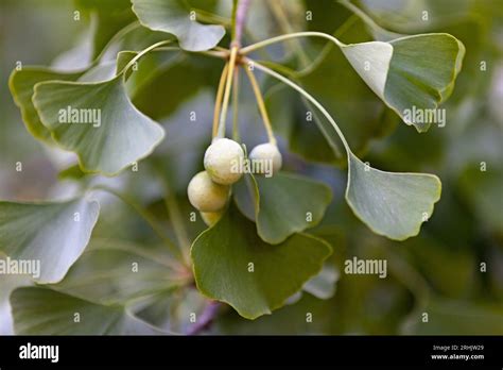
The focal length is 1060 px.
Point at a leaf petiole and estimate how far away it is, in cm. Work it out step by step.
Pixel: (289, 37)
Edge pixels: (240, 50), (343, 43)
Span in pixels = √((343 − 240)² + (50 − 43)²) = 103 px
Physical span ≈ 4.9 cm
Depth = focal length × physical span / span in pixels = 1060 × 4.9 / 103 = 50.4 cm
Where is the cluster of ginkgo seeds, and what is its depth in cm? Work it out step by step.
Pixel: (229, 153)
Edge pixels: (210, 223), (236, 47)
Span in pixels = √((236 − 210)² + (223 − 47)²) = 178 px
Physical span ≈ 8.0 cm
Depth = focal length × physical span / span in pixels = 1060 × 8.0 / 178 = 47.6 cm
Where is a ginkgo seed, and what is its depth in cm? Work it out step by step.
Pixel: (224, 161)
Edge pixels: (223, 138), (225, 184)
Span in pixels = √((225 − 223)² + (184 − 138)²) = 46 px
Physical span ≈ 2.0 cm
Depth = focal length × physical span / span in pixels = 1060 × 2.0 / 46 = 46.1 cm
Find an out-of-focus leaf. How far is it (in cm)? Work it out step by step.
Pixel: (64, 316)
Edge pixels: (12, 306), (166, 333)
Span in pixels = √((166 − 12)² + (333 − 306)²) = 156 px
Physical span ≈ 8.0 cm
Depth = focal length × physical span / span in pixels = 1060 × 8.0 / 156 = 54.4 cm
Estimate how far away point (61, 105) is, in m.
0.482
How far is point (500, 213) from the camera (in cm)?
68.7
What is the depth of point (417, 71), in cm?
48.2
